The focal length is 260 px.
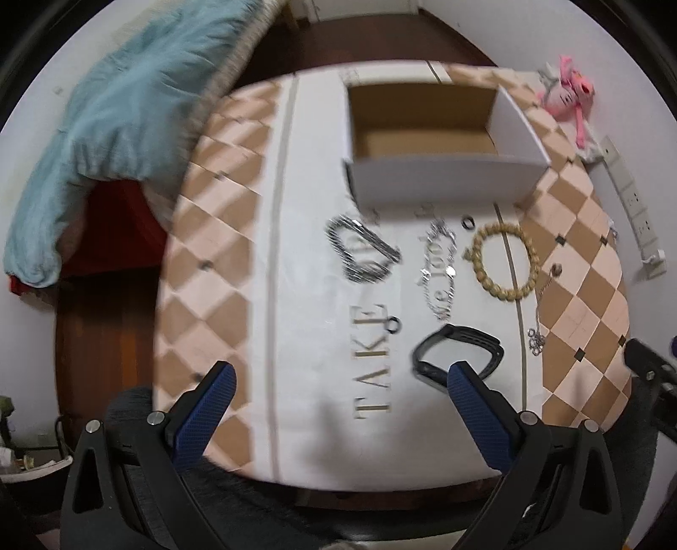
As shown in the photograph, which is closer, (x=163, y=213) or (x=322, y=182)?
(x=322, y=182)

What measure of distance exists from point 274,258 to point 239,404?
0.14 meters

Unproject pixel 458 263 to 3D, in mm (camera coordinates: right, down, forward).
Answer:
(103, -21, 211)

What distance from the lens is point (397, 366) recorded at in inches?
7.83

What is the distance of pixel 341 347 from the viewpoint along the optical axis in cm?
21.0

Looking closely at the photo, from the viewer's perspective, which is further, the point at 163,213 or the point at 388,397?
the point at 163,213

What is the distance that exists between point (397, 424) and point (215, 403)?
0.15 metres

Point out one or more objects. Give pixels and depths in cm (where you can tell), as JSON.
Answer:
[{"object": "table", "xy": [237, 237], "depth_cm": 25.3}, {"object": "open white cardboard box", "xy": [440, 182], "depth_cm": 19.4}, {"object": "wooden bead bracelet", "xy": [504, 262]}, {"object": "thick silver chain", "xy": [362, 250]}, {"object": "black band", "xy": [457, 351]}, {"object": "teal duvet", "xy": [119, 110]}]

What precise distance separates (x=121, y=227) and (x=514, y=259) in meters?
0.68

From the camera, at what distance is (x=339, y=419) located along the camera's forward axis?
0.639 ft

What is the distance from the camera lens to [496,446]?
6.2cm

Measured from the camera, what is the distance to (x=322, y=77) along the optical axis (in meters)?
0.31

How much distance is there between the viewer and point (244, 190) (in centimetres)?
27.0

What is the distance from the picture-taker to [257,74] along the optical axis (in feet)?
3.55

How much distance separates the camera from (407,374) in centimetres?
19.6

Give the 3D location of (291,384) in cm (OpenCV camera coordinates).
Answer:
(-4.2, 8.2, 20.8)

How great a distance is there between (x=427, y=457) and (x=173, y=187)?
0.49 meters

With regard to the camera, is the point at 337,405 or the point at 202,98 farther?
the point at 202,98
